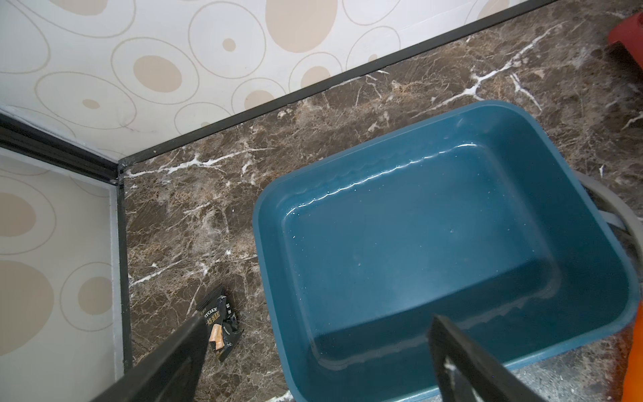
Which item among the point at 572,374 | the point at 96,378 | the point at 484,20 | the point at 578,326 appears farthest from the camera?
the point at 484,20

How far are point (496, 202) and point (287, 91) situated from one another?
373 mm

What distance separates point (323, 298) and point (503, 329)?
0.678 ft

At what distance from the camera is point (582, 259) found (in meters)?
0.24

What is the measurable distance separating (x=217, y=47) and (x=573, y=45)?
21.29 inches

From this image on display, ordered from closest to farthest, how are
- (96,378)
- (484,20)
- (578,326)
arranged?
(578,326) → (96,378) → (484,20)

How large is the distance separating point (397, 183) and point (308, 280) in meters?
0.18

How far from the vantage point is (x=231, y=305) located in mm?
323

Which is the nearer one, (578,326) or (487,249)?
(578,326)

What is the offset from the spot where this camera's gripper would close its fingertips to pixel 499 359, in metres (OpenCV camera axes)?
(0.170, 0.090, 0.116)

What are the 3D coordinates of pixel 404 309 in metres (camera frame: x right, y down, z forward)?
(0.109, 0.130, 0.287)

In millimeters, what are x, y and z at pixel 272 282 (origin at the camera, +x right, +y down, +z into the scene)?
(-54, 89, 261)

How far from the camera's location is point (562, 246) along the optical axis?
0.26 metres

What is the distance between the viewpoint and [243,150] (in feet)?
1.26

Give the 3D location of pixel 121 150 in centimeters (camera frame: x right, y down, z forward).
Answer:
(-37.2, -8.9, 42.4)

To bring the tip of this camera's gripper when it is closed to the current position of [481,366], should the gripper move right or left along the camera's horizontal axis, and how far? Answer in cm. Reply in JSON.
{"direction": "right", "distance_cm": 4.9}

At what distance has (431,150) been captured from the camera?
0.32m

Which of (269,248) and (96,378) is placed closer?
(269,248)

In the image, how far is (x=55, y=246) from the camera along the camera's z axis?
34.0 centimetres

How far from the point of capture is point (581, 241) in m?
0.24

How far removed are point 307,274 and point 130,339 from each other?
285mm

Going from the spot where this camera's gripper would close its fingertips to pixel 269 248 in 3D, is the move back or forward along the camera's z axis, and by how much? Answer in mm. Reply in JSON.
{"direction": "forward", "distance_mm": 185}

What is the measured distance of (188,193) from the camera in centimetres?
37.9

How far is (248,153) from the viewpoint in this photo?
38.2 cm

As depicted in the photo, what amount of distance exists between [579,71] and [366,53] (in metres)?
0.32

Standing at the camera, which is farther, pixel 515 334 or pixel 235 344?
pixel 235 344

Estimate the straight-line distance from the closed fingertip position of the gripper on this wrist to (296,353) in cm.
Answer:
20.0
